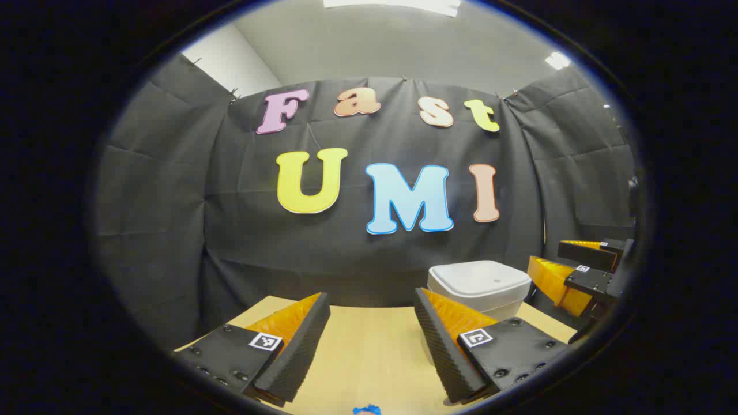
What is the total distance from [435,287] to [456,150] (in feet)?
2.646

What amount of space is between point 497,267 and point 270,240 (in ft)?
2.990

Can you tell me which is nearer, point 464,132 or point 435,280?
point 435,280

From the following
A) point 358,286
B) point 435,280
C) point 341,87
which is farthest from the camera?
point 341,87

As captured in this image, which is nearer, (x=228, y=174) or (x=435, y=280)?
(x=435, y=280)

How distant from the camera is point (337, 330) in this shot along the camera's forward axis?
1.805 ft

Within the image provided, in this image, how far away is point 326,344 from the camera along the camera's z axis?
45.2 centimetres

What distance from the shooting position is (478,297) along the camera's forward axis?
0.910ft

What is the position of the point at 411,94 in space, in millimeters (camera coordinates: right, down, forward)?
(269, -803, 882)

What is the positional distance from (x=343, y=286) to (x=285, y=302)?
31.5 centimetres

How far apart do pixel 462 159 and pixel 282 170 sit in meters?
0.921

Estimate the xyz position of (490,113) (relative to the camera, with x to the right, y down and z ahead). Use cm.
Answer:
(85.3, -77.2, 89.2)

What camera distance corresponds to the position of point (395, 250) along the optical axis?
774 millimetres

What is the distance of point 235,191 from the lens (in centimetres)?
79.1

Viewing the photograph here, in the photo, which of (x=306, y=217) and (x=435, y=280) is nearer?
(x=435, y=280)

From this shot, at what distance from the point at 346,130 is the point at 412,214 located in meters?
0.583

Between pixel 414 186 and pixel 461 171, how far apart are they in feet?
0.937

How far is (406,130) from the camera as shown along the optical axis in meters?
0.869

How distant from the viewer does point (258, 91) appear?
3.283 feet

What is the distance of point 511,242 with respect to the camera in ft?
2.597

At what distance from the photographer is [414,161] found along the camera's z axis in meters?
0.849

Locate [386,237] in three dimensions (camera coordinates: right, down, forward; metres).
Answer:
(0.082, 0.124, 0.781)

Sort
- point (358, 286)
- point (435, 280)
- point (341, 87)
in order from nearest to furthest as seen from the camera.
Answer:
1. point (435, 280)
2. point (358, 286)
3. point (341, 87)
